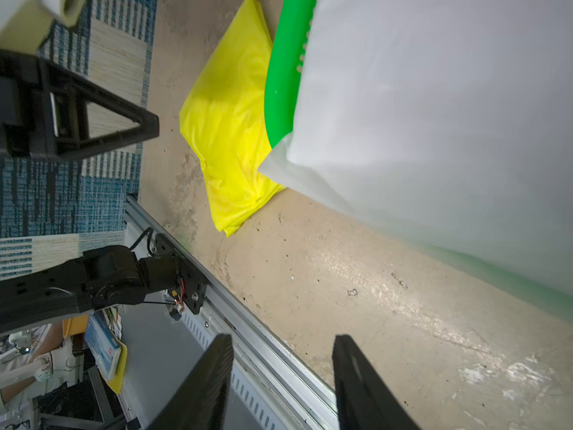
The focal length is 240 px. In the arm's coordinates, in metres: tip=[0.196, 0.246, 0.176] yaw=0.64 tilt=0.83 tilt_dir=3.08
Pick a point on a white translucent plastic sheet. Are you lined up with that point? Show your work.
White translucent plastic sheet: pixel (459, 138)
Where the gripper would land if it went straight down: (399, 278)
Error right in the picture ≈ 0.054 m
Error up in the picture ≈ 0.079 m
Picture right, in the arm's axes = (cos(yaw), sin(yaw)) = (cos(0.64), sin(0.64)) = (0.802, 0.597)
Picture up, in the arm's axes = (-sin(yaw), cos(yaw)) = (-0.597, 0.802)
Move = error right × picture right + error up × picture up = 0.054 × (0.802, 0.597) + 0.079 × (-0.597, 0.802) = (-0.004, 0.096) m
Target = tip + move = (0.196, 0.246) + (-0.004, 0.096) = (0.192, 0.342) m
Distance to move = √((-0.004)² + 0.096²) = 0.096 m
Lined up (within 0.02 m)? 0.096 ≥ 0.02, so no
